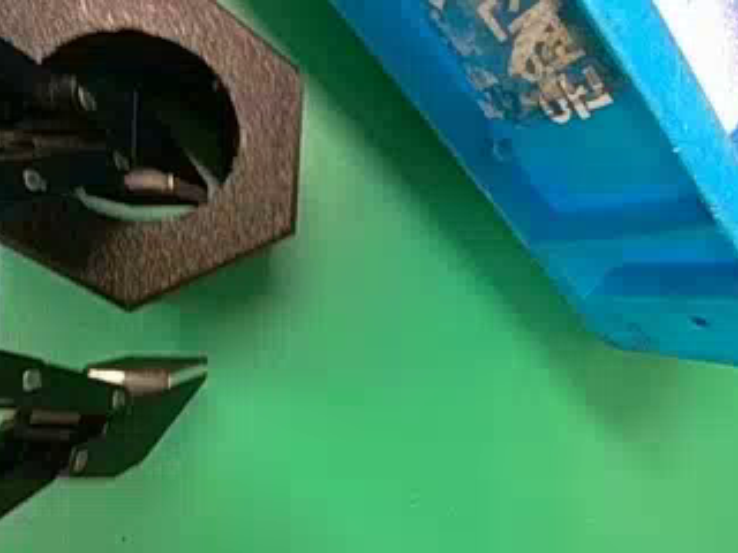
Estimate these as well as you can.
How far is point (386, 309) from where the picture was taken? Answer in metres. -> The depth is 0.211 m.
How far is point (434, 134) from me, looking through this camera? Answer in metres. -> Estimated at 0.218 m.
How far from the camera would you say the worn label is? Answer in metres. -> It's 0.168 m away.
